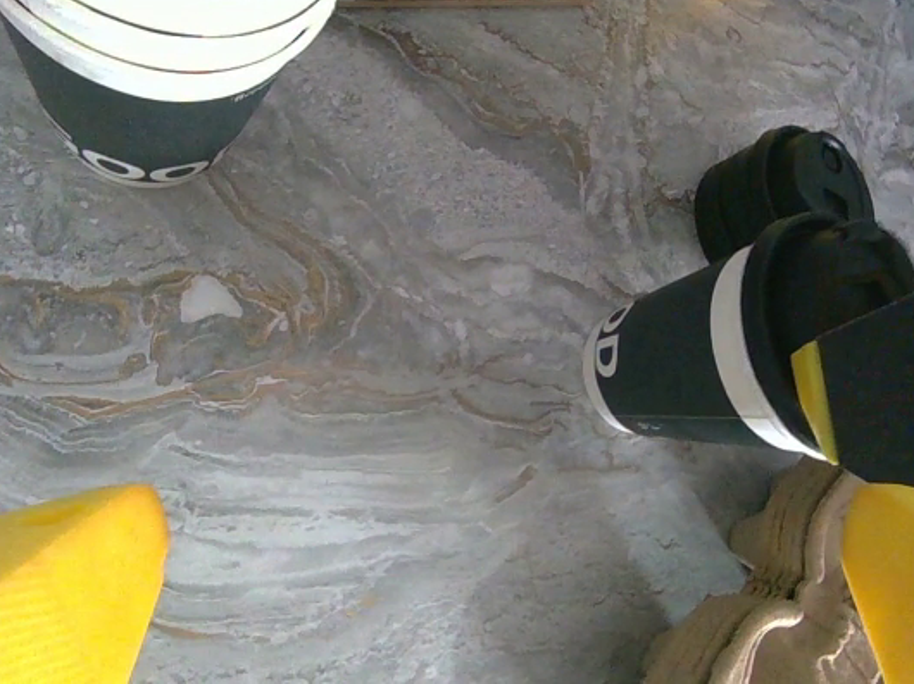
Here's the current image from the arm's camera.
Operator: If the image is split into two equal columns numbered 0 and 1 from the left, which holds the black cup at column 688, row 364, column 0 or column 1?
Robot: Column 1.
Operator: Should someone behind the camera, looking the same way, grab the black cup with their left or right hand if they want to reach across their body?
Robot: Left.
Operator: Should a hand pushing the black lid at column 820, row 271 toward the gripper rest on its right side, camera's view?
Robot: Yes.
